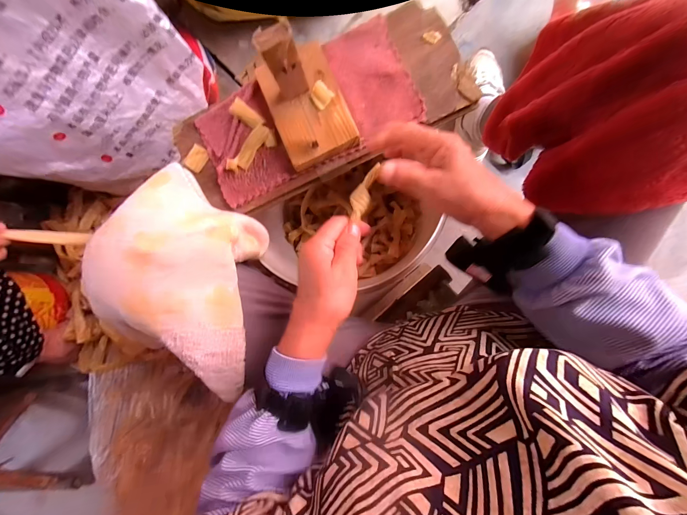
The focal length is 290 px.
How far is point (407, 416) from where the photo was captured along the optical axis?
0.768 ft

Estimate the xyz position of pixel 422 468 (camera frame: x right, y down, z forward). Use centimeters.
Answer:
(5.3, 14.1, 19.3)

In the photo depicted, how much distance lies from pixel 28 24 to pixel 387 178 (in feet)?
1.617

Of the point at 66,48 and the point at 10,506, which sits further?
the point at 10,506

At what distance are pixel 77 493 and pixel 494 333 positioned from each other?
4.323 feet

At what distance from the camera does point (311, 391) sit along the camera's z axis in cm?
27.4

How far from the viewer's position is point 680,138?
9.20 inches

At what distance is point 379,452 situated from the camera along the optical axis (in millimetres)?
211

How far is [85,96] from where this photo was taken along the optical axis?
43.4 centimetres

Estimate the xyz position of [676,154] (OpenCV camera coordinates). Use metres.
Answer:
(0.273, -0.084, 0.237)

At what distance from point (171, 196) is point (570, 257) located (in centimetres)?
40.1

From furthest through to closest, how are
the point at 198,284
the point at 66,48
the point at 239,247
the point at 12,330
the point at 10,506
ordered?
the point at 10,506 → the point at 12,330 → the point at 66,48 → the point at 239,247 → the point at 198,284

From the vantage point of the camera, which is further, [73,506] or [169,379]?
[73,506]

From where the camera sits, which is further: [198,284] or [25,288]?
[25,288]

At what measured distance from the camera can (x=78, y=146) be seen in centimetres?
47.6

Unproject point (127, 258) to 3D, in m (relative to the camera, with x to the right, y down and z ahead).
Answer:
(-0.202, 0.001, 0.271)

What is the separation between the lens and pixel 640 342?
0.222 m

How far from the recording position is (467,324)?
0.320 meters

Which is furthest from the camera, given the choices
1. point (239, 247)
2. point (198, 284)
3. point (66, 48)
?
point (66, 48)

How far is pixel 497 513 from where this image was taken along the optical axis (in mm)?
162

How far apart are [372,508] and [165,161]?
657 mm

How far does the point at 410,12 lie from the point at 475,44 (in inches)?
14.79

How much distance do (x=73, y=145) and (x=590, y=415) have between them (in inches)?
27.89
